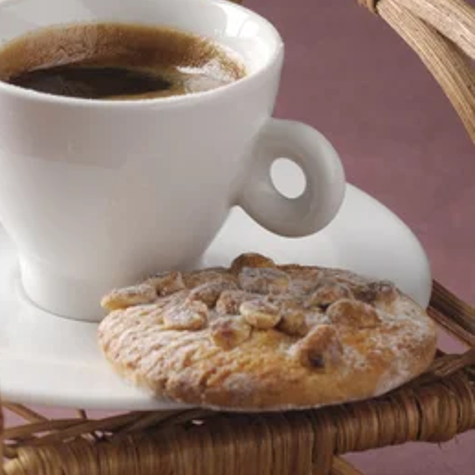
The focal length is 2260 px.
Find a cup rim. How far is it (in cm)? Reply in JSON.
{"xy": [105, 103], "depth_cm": 52.2}
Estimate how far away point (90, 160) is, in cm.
52.7
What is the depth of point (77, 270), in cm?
54.6
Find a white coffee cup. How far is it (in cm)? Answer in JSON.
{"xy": [131, 151], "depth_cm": 52.6}
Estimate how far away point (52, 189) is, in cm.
53.6
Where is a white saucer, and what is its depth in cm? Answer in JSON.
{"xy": [28, 327], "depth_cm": 54.3}
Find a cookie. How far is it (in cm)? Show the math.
Pixel: (265, 334)
Edges: (99, 334), (433, 338)
Span in the image = sqrt((433 - 99)^2 + (338 - 334)^2) = 334 px
Actual span: about 7.5 cm
Distance from the camera = focal length * actual span / span in the image = 2260 * 7.5 / 334 = 50.7 cm
